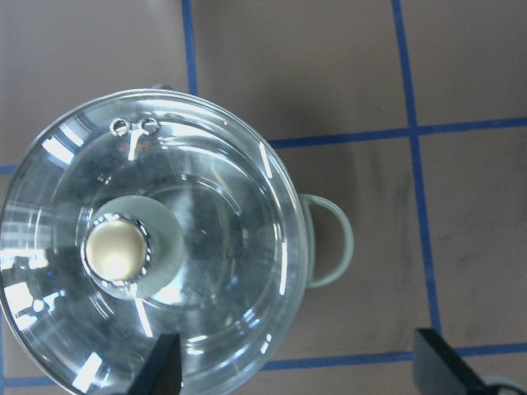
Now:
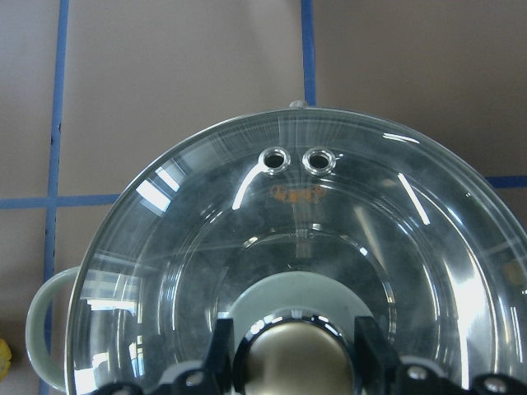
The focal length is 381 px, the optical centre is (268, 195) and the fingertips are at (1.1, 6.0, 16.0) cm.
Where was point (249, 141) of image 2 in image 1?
[104, 116]
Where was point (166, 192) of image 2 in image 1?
[54, 157]
